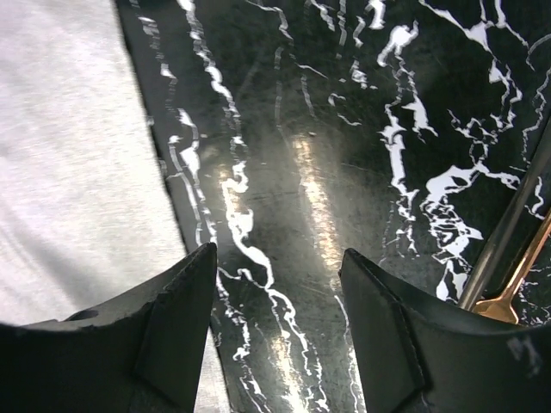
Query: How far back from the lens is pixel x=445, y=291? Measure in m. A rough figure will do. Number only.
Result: 0.20
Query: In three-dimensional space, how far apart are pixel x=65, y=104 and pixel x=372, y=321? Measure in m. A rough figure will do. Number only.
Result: 0.31
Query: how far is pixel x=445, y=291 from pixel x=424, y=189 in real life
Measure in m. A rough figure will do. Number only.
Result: 0.06
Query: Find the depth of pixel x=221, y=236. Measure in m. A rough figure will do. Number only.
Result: 0.26
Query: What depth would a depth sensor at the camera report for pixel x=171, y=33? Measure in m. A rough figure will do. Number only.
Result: 0.22
